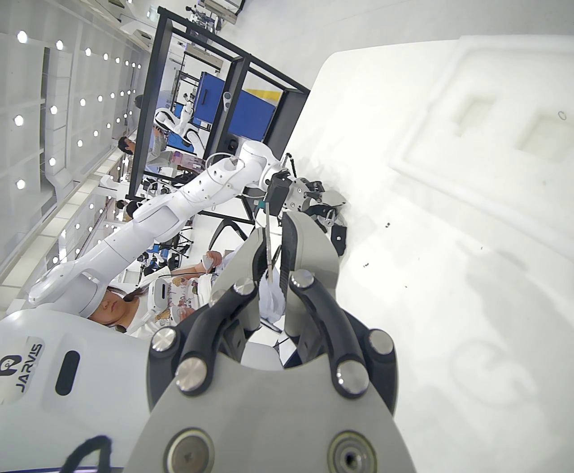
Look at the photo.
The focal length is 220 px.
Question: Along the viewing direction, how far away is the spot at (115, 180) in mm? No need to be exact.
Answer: It's roughly 5053 millimetres from the lens.

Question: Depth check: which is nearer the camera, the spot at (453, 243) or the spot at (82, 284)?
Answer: Should be the spot at (453, 243).

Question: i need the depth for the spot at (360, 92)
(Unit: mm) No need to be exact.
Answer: The camera is 473 millimetres from the spot at (360, 92).

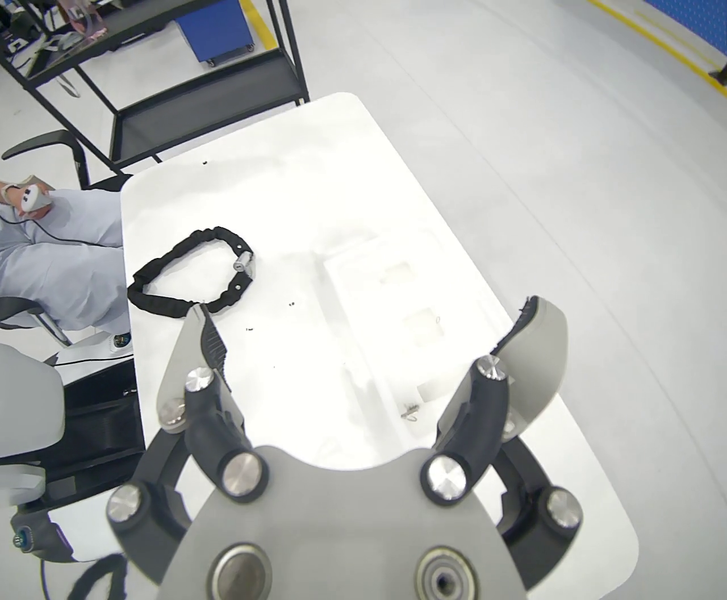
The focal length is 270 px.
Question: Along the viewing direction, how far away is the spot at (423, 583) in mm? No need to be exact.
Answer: It's roughly 44 millimetres from the lens.

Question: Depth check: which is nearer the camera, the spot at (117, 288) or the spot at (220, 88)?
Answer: Should be the spot at (117, 288).

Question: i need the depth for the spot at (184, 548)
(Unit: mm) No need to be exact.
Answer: The camera is 48 millimetres from the spot at (184, 548).

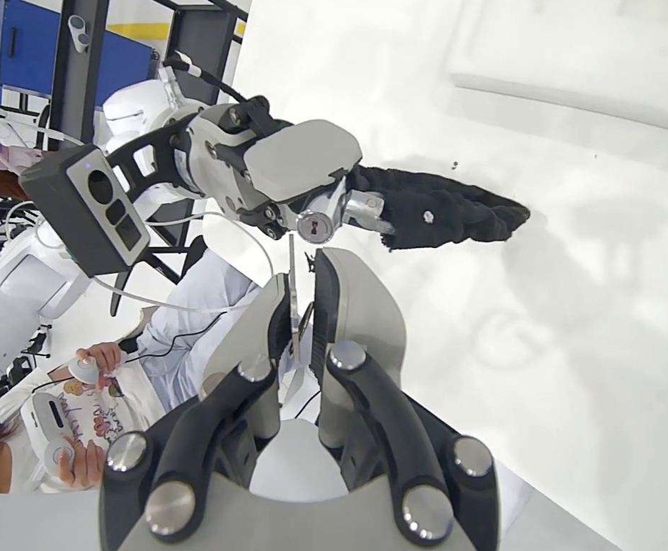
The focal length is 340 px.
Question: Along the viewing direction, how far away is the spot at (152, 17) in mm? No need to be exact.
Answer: It's roughly 1821 millimetres from the lens.

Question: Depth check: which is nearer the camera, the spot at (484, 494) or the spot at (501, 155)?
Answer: Should be the spot at (484, 494).

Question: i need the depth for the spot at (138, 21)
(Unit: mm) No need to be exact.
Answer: The camera is 1919 millimetres from the spot at (138, 21).

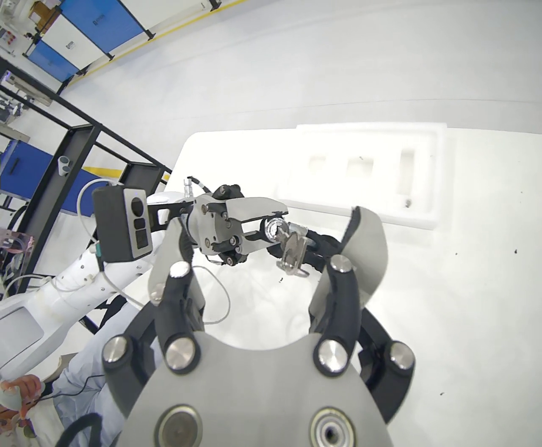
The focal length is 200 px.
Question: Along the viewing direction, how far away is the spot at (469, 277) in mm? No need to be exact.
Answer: It's roughly 311 millimetres from the lens.

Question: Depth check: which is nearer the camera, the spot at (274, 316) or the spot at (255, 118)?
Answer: Should be the spot at (274, 316).

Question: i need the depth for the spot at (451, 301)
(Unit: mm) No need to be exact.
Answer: The camera is 311 millimetres from the spot at (451, 301).

